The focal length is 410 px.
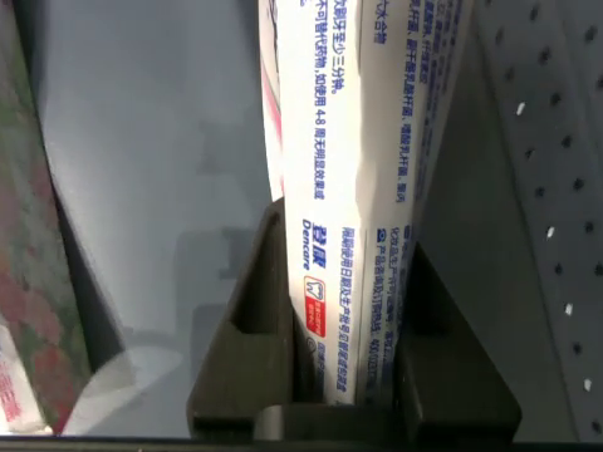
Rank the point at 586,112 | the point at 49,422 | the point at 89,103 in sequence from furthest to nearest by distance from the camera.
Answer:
1. the point at 586,112
2. the point at 89,103
3. the point at 49,422

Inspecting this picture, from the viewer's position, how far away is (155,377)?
0.178m

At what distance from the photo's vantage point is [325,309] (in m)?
0.078

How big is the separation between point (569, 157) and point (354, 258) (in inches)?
9.73

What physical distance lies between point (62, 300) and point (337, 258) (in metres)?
0.133

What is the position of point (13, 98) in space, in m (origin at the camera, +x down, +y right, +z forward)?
(-0.051, -0.116, 0.165)

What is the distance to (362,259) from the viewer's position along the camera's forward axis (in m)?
0.071

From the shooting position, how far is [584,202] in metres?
0.256

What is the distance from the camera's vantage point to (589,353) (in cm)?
26.5

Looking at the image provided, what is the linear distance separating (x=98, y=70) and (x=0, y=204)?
0.278 ft

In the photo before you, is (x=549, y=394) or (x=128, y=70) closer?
(x=128, y=70)

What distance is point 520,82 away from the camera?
0.896 feet

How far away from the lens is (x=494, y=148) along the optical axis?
0.284 metres

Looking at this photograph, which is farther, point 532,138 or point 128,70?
point 532,138

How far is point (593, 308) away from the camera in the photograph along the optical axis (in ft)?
0.851

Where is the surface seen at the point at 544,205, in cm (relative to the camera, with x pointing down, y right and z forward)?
(-1.3, 15.7, 27.4)

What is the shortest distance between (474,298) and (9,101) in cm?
26.0

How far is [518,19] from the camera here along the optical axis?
0.269 meters

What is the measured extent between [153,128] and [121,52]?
0.041 m

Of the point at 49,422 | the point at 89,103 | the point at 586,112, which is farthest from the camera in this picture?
the point at 586,112

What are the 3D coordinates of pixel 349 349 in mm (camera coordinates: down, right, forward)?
(24, 9, 80)

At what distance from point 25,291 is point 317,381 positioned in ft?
0.349

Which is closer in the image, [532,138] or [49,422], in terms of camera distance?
[49,422]
